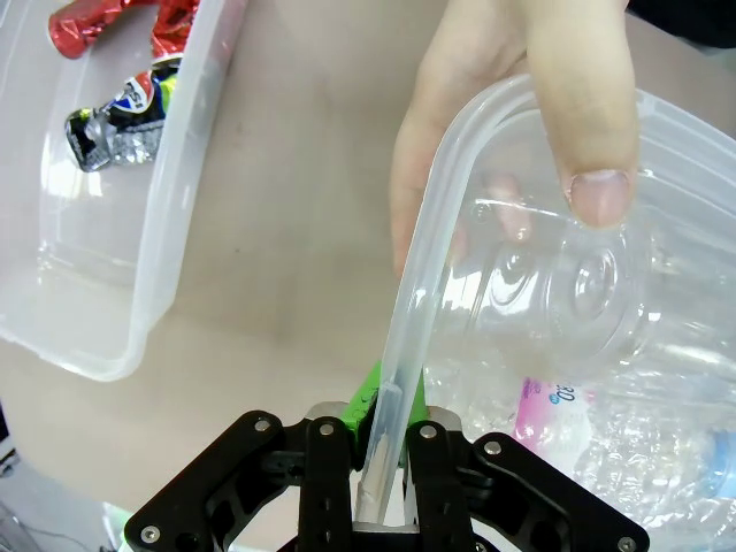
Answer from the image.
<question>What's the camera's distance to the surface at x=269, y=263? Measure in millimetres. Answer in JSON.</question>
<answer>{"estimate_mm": 309}</answer>
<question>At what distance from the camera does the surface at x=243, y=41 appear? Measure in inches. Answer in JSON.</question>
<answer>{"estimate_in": 10.7}</answer>
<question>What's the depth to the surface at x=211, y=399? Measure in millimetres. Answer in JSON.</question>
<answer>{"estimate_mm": 322}</answer>
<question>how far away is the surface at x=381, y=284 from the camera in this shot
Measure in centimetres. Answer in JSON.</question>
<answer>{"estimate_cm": 32.0}</answer>
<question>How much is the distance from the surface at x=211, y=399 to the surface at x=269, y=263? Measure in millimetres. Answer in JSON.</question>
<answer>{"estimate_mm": 124}</answer>
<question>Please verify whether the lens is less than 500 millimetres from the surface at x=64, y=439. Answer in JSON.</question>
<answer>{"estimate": true}</answer>
